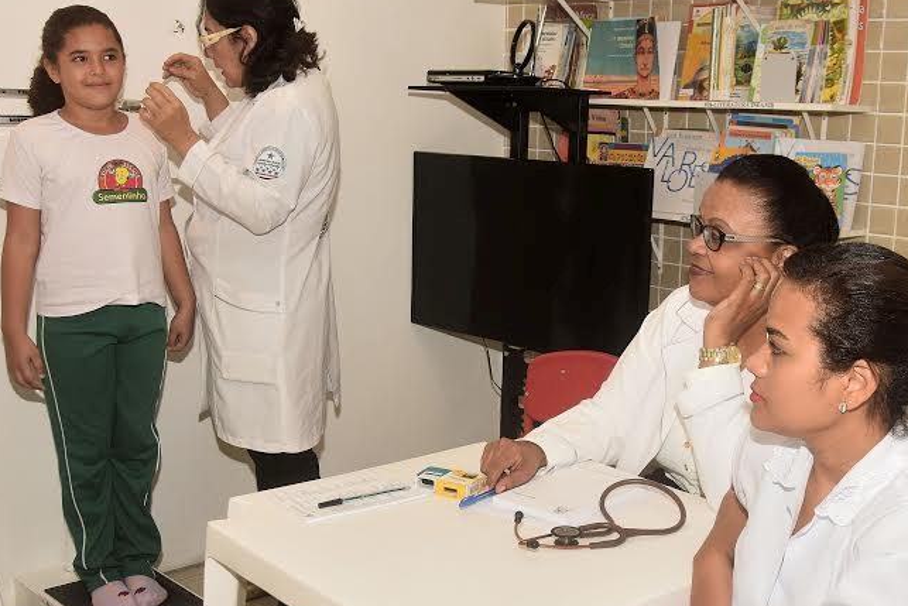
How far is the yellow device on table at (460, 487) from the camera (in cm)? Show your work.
Edges: (435, 479), (485, 490)
Physical size ≈ 8.6 cm
Size in pixels = sqrt((485 - 435)^2 + (490 - 479)^2) = 51 px
Focal length ≈ 1160 px
Distance from the camera = focal length * physical size / size in pixels = 1160 * 8.6 / 51 = 195.6 cm
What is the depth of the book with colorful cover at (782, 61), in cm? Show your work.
Edges: (786, 20), (777, 103)
Physical size ≈ 23.3 cm
Size in pixels = sqrt((786 - 777)^2 + (103 - 20)^2) = 83 px
Distance from the camera = focal length * physical size / size in pixels = 1160 * 23.3 / 83 = 325.6 cm
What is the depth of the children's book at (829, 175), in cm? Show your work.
Edges: (843, 140), (843, 233)
Physical size ≈ 25.7 cm
Size in pixels = 233 - 140 = 93 px
Distance from the camera = focal length * physical size / size in pixels = 1160 * 25.7 / 93 = 320.6 cm
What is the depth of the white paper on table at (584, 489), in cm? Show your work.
Edges: (482, 504), (666, 500)
Physical size ≈ 31.7 cm
Size in pixels = sqrt((666 - 482)^2 + (504 - 500)^2) = 184 px
Distance from the camera = focal length * physical size / size in pixels = 1160 * 31.7 / 184 = 199.8 cm
